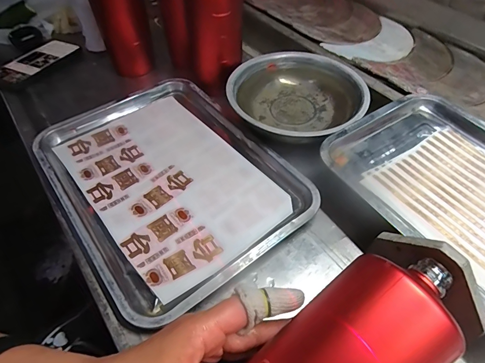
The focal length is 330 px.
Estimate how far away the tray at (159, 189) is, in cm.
43.8
